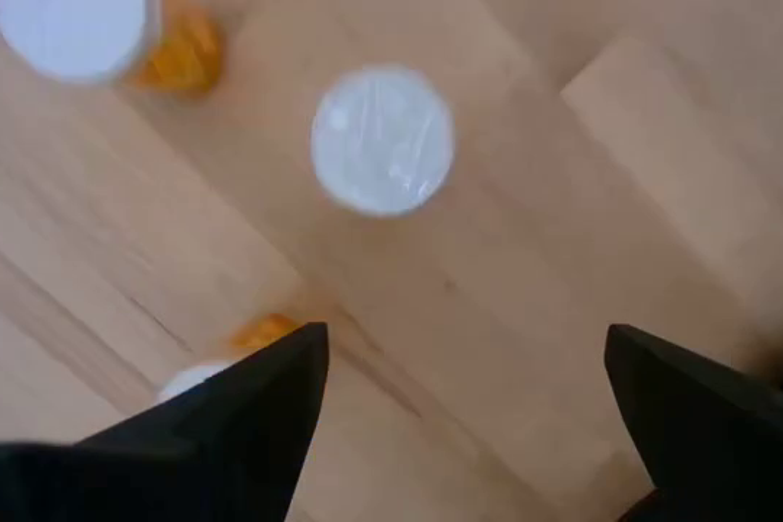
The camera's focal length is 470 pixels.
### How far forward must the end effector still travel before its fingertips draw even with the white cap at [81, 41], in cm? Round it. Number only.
6

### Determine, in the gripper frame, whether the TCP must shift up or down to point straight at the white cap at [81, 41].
up

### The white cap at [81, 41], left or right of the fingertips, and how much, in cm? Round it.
11 left

